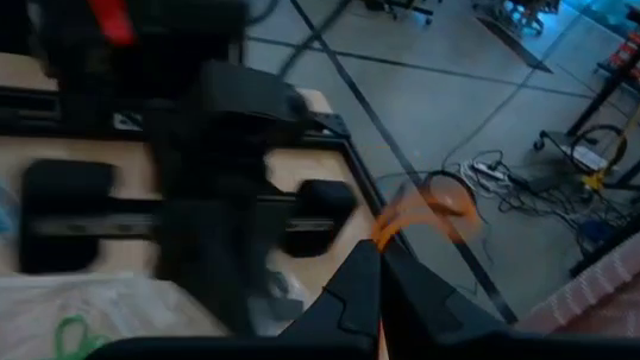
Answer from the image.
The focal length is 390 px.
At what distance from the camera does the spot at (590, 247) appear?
190.9 centimetres
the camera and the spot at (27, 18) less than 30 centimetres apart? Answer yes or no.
no
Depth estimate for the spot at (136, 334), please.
34.1 centimetres
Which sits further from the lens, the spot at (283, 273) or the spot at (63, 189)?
the spot at (283, 273)
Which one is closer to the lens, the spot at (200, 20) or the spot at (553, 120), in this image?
the spot at (200, 20)
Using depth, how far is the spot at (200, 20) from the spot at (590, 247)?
227.2 centimetres
